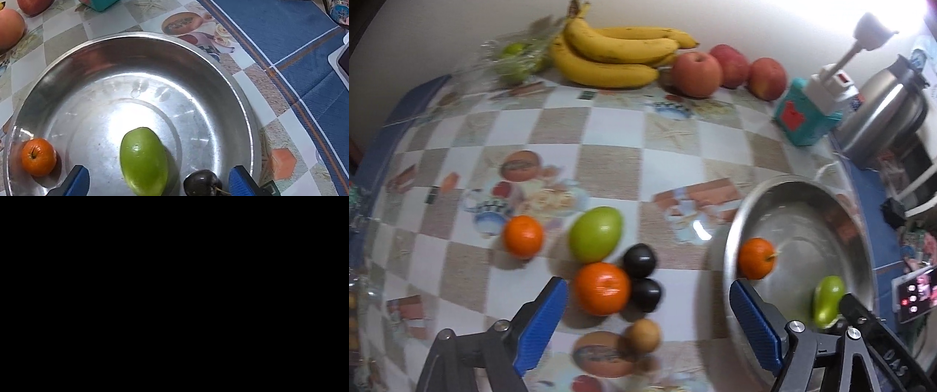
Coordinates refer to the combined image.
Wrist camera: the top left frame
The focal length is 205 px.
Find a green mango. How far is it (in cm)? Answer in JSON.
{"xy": [144, 162], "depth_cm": 14.4}
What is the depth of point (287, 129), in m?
0.168
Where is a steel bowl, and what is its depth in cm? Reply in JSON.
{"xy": [245, 104], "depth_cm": 15.1}
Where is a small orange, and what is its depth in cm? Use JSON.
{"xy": [39, 156], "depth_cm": 16.4}
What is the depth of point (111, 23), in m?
0.255
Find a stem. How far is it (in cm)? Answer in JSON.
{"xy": [224, 192], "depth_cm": 14.7}
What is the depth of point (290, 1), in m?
0.239
